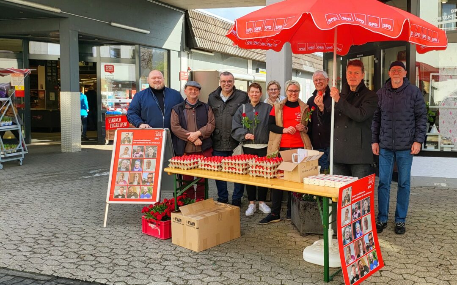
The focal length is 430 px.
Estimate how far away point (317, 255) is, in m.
4.035
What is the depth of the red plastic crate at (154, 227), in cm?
479.7
